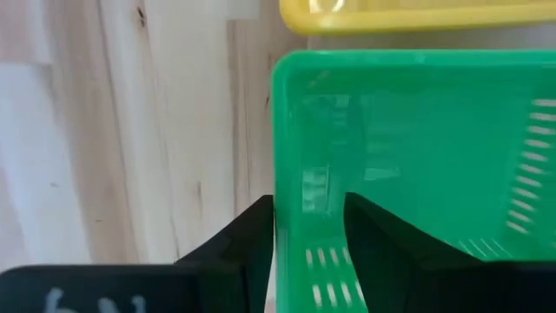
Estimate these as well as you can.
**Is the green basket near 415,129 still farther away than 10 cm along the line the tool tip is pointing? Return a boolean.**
False

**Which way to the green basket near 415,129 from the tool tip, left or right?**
Right.

